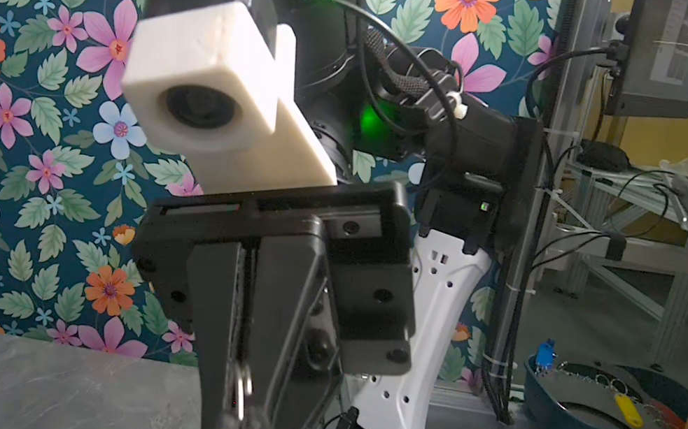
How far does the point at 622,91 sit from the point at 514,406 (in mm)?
485

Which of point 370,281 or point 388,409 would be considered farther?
point 388,409

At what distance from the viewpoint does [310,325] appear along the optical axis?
168 millimetres

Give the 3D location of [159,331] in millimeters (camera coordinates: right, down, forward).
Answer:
(-329, 192, 795)

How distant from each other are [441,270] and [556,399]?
0.451 meters

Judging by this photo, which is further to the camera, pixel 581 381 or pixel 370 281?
pixel 581 381

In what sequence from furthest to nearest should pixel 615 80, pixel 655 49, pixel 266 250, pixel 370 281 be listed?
pixel 655 49 → pixel 615 80 → pixel 370 281 → pixel 266 250

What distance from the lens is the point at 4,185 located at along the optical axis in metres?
0.687

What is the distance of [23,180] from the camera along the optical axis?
0.688m

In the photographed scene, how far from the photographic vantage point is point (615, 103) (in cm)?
58.1

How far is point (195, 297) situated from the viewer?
153 millimetres

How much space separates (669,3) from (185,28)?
2.187 ft

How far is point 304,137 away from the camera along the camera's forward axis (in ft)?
0.516

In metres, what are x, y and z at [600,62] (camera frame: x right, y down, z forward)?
(0.334, -0.197, 0.706)

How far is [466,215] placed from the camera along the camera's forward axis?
492 mm

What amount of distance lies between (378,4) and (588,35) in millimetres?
280

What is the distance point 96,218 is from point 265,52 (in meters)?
0.722

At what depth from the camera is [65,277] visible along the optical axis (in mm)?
746

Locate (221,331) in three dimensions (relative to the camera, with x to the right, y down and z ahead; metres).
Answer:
(-0.039, 0.034, 0.145)

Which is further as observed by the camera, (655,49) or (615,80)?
(655,49)

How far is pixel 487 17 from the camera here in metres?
0.701

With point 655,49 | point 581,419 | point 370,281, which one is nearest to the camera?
point 370,281

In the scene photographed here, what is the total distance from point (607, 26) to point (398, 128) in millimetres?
542
